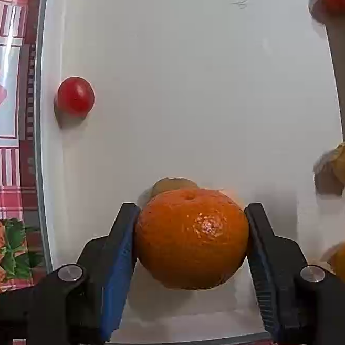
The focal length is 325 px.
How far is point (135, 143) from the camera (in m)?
0.195
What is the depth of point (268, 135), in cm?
20.0
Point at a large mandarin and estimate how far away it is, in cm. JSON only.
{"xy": [191, 237], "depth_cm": 9.7}
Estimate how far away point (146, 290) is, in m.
0.185
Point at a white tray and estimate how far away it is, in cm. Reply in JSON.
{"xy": [189, 63], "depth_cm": 20.3}
